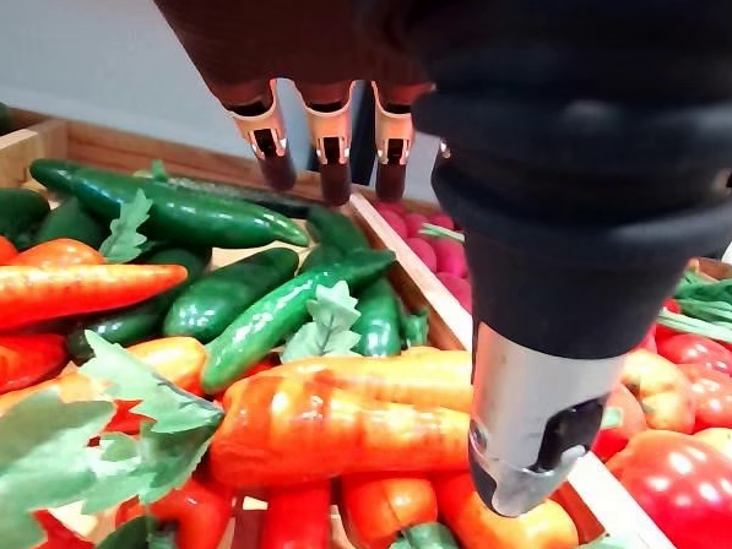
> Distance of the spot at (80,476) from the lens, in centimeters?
around 8.3cm
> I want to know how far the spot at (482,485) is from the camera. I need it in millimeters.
around 85mm
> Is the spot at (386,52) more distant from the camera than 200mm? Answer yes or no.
no
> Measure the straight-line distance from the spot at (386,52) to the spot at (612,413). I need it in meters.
around 0.210m
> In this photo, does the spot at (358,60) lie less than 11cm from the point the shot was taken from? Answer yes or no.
yes
